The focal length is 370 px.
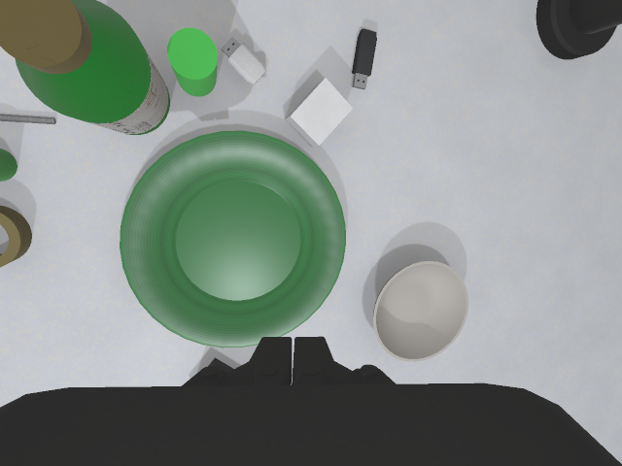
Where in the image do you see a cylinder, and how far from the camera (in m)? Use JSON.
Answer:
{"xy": [193, 60], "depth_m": 0.241}

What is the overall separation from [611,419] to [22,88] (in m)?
0.792

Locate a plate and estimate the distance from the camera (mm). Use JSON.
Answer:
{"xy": [232, 239], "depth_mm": 336}

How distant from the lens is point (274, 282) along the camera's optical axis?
0.354m

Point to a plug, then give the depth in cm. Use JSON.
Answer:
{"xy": [244, 61], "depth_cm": 30.5}

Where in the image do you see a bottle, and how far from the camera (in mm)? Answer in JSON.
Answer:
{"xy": [86, 64], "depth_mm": 157}

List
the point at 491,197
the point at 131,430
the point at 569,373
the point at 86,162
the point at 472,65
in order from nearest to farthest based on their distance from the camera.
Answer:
the point at 131,430
the point at 86,162
the point at 472,65
the point at 491,197
the point at 569,373

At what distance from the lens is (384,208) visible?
373 mm

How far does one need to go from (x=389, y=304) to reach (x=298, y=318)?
0.102 meters

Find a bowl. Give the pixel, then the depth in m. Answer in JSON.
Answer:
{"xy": [420, 311], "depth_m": 0.403}

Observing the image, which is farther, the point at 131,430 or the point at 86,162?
the point at 86,162

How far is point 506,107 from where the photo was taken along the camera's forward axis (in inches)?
15.26

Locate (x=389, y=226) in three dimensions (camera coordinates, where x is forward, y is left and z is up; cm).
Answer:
(37.9, -8.0, 0.7)

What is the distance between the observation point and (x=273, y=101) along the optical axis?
0.326 metres

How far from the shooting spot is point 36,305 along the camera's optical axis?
30.8 cm

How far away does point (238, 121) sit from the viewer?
322mm

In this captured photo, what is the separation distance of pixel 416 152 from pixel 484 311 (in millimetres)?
207

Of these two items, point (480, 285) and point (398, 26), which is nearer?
point (398, 26)

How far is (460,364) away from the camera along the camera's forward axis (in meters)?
0.437

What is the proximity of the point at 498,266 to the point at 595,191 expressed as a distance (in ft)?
0.504

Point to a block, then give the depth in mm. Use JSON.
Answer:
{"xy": [319, 113], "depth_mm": 312}

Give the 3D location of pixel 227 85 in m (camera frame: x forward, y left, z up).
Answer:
(0.314, 0.071, 0.126)

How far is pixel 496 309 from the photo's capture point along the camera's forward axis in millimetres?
435
